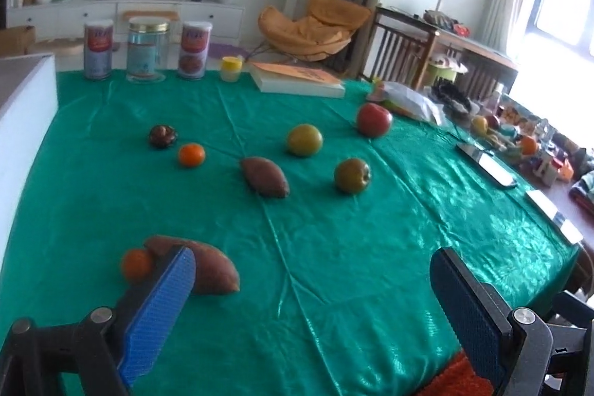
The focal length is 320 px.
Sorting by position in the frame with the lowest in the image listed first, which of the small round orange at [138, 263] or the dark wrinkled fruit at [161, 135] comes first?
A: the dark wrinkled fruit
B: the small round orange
B

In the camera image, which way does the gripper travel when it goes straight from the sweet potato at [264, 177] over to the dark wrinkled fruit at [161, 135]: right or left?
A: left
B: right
A

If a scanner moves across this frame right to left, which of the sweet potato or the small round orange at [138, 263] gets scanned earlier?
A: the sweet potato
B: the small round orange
A

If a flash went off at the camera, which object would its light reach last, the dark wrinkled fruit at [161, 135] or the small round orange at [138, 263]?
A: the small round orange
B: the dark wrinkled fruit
B

